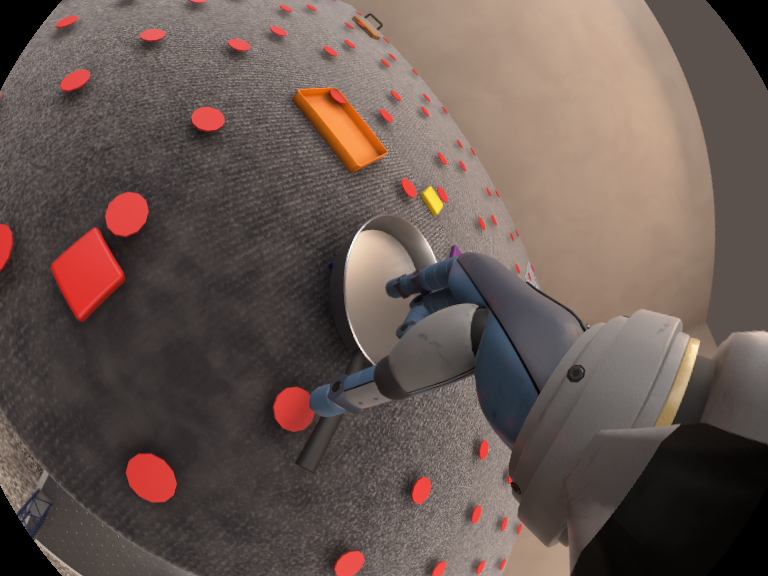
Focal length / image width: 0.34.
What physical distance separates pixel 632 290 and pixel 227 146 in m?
2.67

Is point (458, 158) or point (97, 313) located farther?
point (458, 158)

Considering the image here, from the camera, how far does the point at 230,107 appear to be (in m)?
0.30

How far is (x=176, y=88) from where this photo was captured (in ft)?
0.74

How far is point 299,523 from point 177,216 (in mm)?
397

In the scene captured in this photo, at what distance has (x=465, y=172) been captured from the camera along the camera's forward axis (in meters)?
1.05

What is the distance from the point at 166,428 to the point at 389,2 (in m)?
2.26

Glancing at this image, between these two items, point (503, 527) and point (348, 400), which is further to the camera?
point (503, 527)

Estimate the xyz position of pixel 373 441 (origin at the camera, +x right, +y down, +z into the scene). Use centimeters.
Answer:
(-1.6, 22.7, 34.0)

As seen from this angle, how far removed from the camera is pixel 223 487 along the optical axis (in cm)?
18.0

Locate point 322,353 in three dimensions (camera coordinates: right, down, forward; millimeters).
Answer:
(-80, 86, 327)

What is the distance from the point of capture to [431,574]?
0.29 metres

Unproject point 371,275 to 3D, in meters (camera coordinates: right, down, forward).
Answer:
(-0.019, -0.019, 0.392)

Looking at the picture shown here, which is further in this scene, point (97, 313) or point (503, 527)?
point (503, 527)

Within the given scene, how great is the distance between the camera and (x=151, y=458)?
12.8 cm

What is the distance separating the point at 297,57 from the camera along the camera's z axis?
0.45 m

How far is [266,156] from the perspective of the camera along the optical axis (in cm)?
33.5

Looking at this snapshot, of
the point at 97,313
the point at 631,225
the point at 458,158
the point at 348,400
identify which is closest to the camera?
the point at 348,400

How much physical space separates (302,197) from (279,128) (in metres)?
0.15

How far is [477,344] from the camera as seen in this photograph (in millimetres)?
75

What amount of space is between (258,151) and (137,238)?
221 mm

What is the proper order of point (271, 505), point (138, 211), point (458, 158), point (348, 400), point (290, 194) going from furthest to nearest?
point (458, 158) > point (290, 194) > point (271, 505) > point (138, 211) > point (348, 400)

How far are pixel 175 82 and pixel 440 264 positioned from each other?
48.5cm
